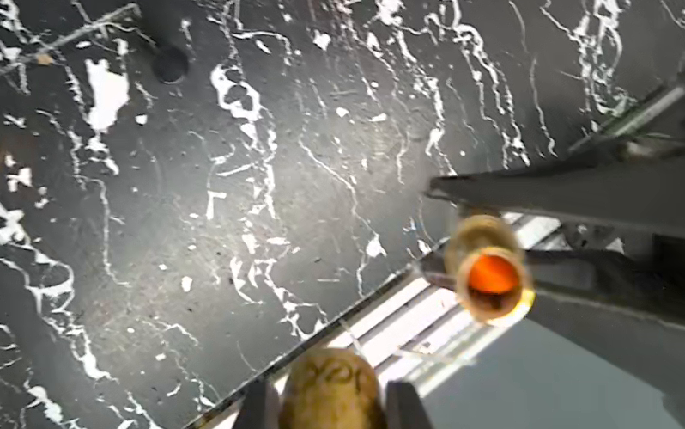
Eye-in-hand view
distance between pixel [620, 8] and pixel [290, 272] (millimeters): 352
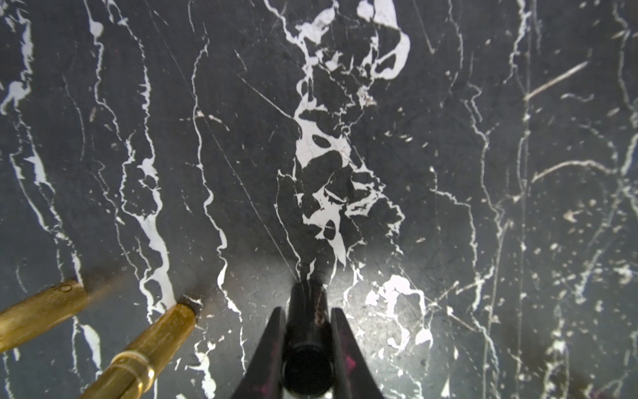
distance between pixel [323, 97] and pixel [184, 123] (millimeters): 72
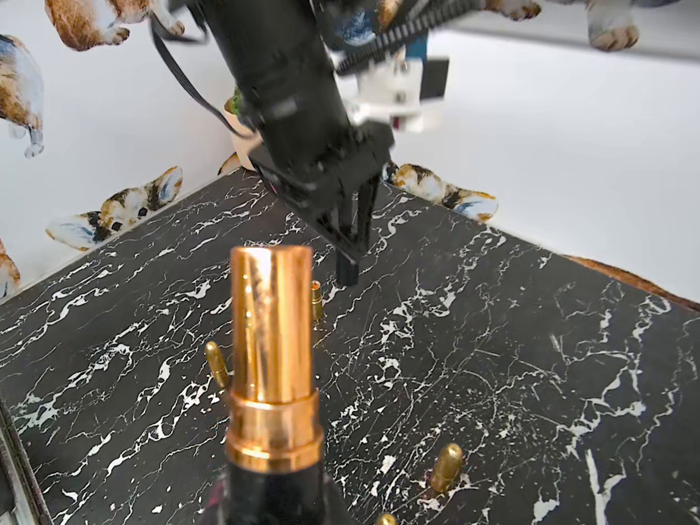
distance between pixel [265, 77] and pixel [219, 316] (millimeters): 392
